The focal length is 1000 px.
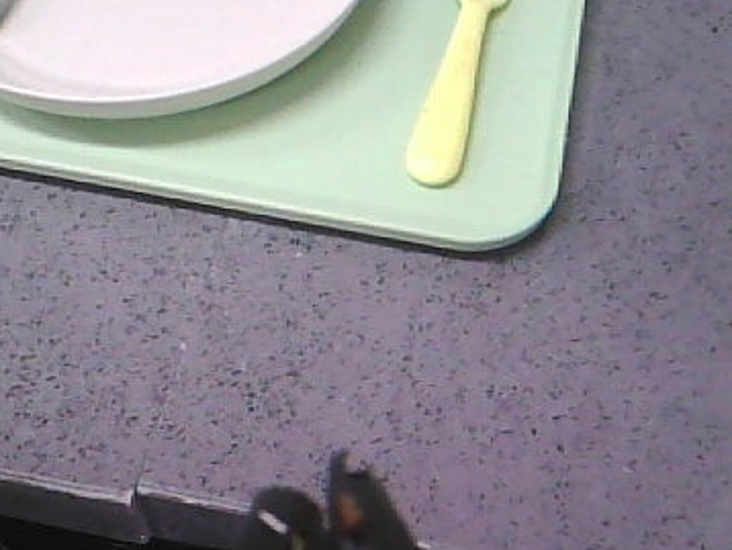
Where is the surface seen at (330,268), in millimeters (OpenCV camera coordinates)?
(-14, -2, 379)

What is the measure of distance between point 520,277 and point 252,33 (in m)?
0.17

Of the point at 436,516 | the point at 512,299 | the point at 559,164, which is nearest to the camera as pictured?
the point at 436,516

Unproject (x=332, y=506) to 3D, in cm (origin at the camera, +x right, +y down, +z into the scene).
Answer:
(-0.4, 2.5, 10.6)

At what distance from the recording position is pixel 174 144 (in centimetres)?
41.3

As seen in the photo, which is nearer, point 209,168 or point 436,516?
point 436,516

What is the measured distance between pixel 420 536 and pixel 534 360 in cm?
7.7

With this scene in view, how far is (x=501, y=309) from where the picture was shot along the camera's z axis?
368 mm

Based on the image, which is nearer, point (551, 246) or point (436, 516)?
point (436, 516)

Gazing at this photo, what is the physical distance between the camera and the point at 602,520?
321 millimetres

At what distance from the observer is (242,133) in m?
0.42

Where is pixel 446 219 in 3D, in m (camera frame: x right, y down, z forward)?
(0.031, -0.021, 0.388)

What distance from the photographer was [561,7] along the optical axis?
0.46 m

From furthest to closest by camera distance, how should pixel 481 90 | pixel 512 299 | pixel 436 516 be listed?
pixel 481 90 > pixel 512 299 > pixel 436 516

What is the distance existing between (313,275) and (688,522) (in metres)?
0.15

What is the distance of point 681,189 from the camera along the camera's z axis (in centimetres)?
40.1

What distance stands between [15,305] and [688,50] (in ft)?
0.99

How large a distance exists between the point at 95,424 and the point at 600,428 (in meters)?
0.17

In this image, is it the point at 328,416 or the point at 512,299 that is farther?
the point at 512,299

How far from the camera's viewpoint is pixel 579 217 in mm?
393

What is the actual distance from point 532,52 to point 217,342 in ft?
0.64

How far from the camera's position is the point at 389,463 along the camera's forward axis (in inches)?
13.07

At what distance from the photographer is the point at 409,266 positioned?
37.9cm
